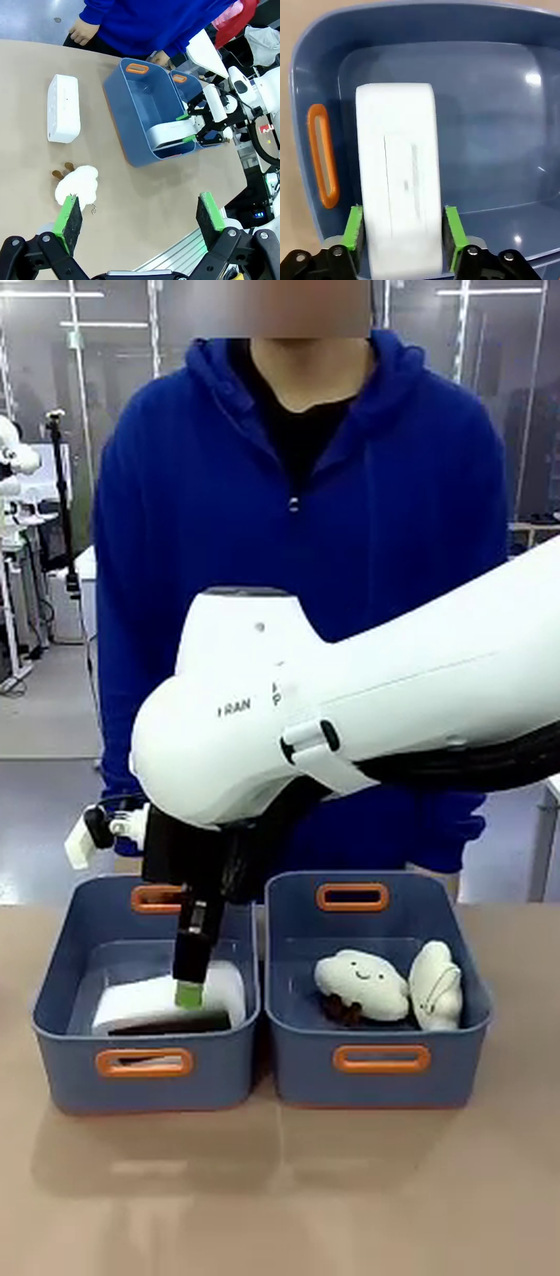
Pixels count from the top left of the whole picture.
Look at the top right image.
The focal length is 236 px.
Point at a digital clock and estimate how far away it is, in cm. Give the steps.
Position in the image: (399, 175)
Edge pixels: (360, 184), (439, 179)
Apparent size = sqrt((439 - 360)^2 + (184 - 179)^2) = 79 px
Actual size ≈ 4.5 cm
Depth = focal length * actual size / apparent size = 236 * 4.5 / 79 = 13.4 cm
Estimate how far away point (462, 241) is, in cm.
10.9
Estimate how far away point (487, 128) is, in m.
0.23
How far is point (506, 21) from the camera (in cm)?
14.7
